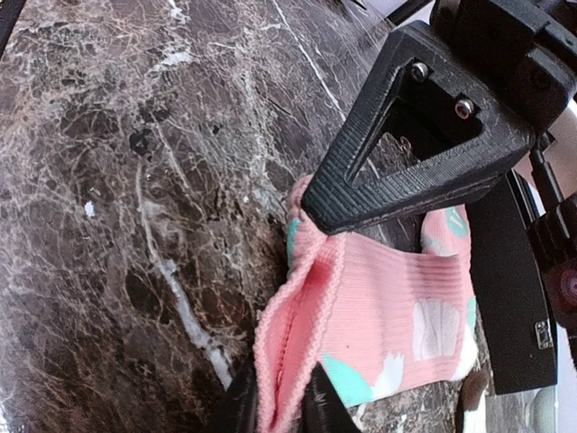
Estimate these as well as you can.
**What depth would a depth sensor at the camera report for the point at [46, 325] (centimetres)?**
6.5

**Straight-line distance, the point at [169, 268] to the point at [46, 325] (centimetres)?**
4.4

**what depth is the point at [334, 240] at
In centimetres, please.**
10.7

